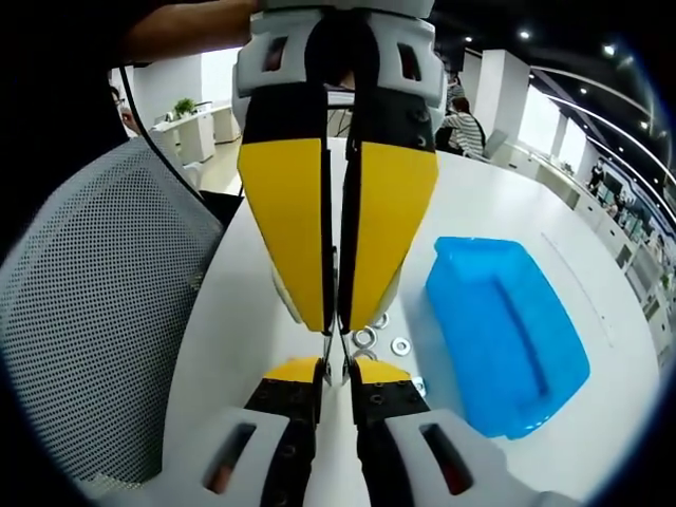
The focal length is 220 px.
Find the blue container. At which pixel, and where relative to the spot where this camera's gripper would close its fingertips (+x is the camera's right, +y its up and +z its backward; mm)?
[507, 329], offset (161, -8, -41)

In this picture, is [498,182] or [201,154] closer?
[498,182]

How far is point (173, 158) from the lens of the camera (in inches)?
7.02

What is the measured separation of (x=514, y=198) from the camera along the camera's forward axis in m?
0.443

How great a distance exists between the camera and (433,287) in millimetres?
186

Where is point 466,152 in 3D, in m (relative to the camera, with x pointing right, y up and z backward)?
(1.156, 0.968, -1.641)

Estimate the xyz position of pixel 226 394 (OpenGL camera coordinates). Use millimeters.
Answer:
(-79, -94, -119)

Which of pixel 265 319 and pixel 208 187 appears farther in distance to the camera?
pixel 208 187

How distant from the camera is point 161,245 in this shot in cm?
16.7

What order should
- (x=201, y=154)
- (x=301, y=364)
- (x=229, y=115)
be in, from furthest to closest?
(x=229, y=115)
(x=201, y=154)
(x=301, y=364)

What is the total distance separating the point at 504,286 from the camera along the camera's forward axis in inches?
7.97

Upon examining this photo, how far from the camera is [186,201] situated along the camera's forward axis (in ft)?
0.652

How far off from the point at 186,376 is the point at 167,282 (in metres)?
0.097

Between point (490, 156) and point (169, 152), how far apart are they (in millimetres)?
2347

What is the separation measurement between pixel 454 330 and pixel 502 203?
16.08 inches

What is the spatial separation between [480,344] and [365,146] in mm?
136

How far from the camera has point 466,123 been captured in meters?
1.570

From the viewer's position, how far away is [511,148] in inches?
96.10
